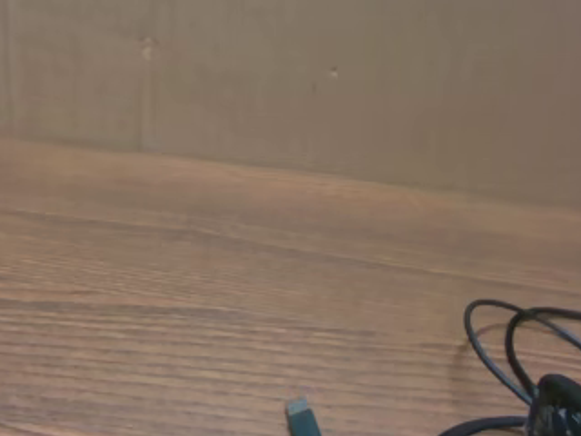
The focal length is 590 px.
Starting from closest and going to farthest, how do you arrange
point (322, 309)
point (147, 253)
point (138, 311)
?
point (138, 311)
point (322, 309)
point (147, 253)

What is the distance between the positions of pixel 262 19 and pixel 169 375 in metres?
0.362

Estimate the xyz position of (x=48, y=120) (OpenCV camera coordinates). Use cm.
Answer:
(-26.7, -10.7, 62.4)

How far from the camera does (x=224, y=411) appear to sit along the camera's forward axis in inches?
13.01

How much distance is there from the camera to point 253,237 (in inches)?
19.70

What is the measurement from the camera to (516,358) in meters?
0.404

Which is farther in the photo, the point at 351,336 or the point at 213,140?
the point at 213,140

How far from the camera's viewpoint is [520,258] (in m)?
0.526

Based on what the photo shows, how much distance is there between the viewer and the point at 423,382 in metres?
0.374

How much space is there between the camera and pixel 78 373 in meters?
0.339

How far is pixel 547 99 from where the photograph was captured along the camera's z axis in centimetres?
59.0

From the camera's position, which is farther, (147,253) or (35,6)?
(35,6)

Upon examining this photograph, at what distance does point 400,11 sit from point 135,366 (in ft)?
1.322

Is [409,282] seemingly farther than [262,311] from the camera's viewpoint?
Yes

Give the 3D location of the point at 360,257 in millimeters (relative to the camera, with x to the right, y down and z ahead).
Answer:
(57, 32, 496)

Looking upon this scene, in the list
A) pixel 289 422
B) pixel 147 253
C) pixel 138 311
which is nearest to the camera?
pixel 289 422

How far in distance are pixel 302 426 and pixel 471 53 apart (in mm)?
403

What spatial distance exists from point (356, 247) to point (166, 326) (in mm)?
188

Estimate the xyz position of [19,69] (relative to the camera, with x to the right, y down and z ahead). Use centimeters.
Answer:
(-28.9, -15.8, 59.8)

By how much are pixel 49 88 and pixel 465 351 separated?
481mm

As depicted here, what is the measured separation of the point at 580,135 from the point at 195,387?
0.468 m

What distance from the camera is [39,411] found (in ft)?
1.022

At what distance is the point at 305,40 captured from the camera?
575 mm
